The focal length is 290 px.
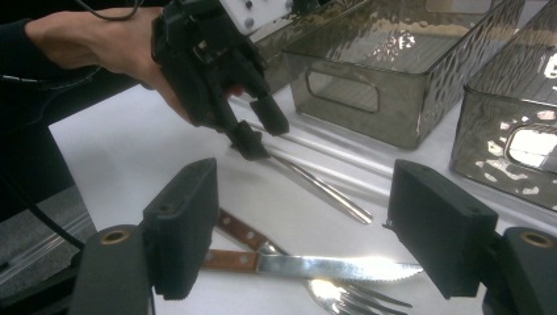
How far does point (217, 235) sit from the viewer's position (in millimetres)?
233

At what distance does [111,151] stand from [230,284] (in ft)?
0.88

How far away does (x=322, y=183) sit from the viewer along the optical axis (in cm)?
25.3

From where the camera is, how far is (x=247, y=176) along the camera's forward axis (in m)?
0.28

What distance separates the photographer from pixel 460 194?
75 millimetres

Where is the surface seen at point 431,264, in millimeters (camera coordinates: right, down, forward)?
(43, 30, 80)

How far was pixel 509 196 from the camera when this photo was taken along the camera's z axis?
0.21 metres

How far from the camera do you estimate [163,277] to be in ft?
0.23

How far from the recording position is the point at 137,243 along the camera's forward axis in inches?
2.46

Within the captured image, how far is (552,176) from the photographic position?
0.18 m

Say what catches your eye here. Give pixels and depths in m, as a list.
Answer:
- wooden-handled knife [327,265]: 0.190 m
- spoon handle [322,187]: 0.250 m
- fork [359,298]: 0.174 m

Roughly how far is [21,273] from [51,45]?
1277 millimetres

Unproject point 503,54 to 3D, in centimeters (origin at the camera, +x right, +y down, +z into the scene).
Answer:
(17.1, -7.9, 21.5)

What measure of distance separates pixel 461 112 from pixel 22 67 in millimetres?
376

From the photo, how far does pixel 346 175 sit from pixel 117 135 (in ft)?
1.06

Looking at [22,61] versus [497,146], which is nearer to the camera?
[497,146]

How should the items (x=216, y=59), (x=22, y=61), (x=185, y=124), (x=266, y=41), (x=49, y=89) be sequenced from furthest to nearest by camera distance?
1. (x=185, y=124)
2. (x=266, y=41)
3. (x=49, y=89)
4. (x=22, y=61)
5. (x=216, y=59)

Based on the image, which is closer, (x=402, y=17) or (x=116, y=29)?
(x=116, y=29)
